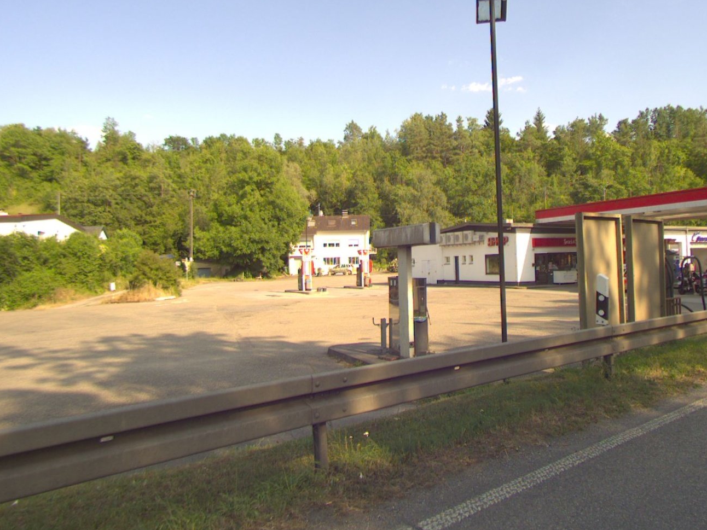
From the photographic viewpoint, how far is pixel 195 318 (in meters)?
20.2

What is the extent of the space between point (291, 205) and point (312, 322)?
176 feet

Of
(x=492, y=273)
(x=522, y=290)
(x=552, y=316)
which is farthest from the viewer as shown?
(x=492, y=273)

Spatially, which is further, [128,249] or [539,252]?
[128,249]

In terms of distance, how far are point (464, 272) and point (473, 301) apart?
1764 cm

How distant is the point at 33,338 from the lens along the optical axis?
15424 millimetres

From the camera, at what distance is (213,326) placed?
1729 centimetres

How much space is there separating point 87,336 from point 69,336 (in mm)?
622

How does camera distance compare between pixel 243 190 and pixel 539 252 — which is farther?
pixel 243 190

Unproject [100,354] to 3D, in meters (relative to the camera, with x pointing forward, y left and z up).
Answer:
(12.49, 5.69, -1.92)

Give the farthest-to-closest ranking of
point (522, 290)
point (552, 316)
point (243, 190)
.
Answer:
point (243, 190), point (522, 290), point (552, 316)

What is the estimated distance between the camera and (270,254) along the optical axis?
2745 inches

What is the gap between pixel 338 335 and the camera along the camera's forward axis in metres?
14.5

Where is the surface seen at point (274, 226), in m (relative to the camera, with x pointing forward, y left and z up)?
(68.82, 9.91, 4.72)

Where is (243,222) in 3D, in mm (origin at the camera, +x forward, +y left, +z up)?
(66121, 13223, 5012)

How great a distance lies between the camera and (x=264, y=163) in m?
69.8

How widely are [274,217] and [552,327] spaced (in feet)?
187

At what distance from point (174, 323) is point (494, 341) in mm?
10972

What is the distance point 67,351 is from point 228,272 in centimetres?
5960

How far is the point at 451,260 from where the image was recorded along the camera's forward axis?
147ft

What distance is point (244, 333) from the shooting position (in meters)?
15.7

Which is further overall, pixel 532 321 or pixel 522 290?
pixel 522 290

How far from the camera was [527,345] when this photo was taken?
11.9 meters
